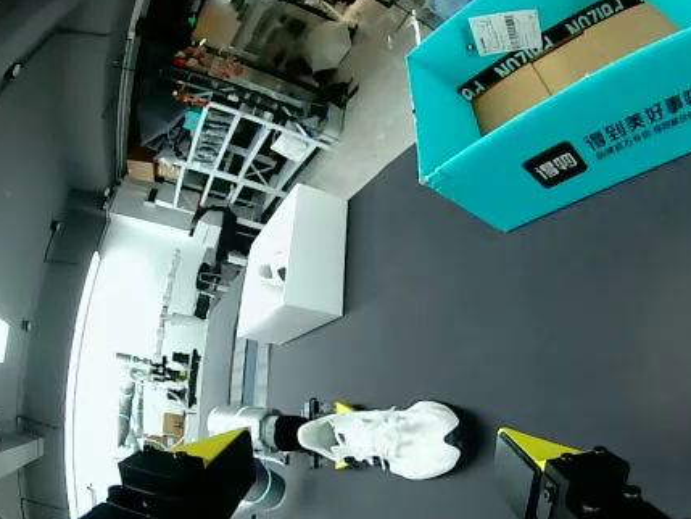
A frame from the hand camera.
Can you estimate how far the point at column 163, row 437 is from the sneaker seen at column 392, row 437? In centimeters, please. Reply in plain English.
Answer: The real-world distance between the sneaker seen at column 392, row 437 and the point at column 163, row 437 is approximately 449.7 cm.
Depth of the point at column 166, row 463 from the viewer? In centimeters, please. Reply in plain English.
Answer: The depth of the point at column 166, row 463 is 6.9 cm.
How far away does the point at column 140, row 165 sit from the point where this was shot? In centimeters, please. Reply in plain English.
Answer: Relative to the camera, the point at column 140, row 165 sits at a depth of 404.3 cm.
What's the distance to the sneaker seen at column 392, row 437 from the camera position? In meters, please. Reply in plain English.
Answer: In this image, the depth of the sneaker seen at column 392, row 437 is roughly 0.376 m.
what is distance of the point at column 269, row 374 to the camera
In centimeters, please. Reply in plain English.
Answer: The depth of the point at column 269, row 374 is 103.6 cm.
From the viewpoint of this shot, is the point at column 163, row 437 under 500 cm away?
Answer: Yes.
